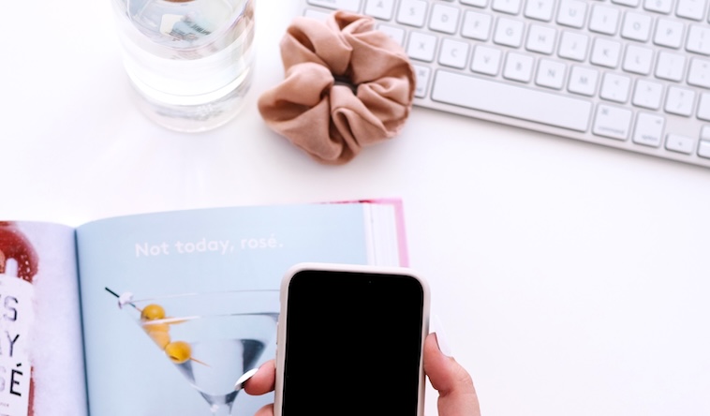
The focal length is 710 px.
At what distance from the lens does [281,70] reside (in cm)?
57

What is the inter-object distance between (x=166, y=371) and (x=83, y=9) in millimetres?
295

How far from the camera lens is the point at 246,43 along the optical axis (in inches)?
20.9

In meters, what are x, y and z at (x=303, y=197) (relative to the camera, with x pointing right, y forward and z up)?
(-0.04, 0.56, 0.01)

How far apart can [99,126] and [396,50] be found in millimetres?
241

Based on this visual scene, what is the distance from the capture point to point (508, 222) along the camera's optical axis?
567 mm

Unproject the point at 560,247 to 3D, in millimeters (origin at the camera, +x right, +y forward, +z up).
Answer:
(165, 568, -32)

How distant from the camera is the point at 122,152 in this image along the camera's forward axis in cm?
55

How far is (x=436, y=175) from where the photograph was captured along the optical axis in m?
0.57

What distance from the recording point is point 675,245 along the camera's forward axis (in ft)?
1.90

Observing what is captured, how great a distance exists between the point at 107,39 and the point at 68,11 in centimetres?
4

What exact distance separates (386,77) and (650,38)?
0.22 meters

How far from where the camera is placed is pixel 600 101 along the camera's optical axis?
1.86 feet

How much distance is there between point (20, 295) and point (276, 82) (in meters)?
0.25

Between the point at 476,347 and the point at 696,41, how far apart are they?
1.00 ft

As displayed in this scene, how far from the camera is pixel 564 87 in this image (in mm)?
567

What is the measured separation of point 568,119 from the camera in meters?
0.57

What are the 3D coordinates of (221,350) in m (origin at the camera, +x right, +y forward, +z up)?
(-0.10, 0.52, -0.10)
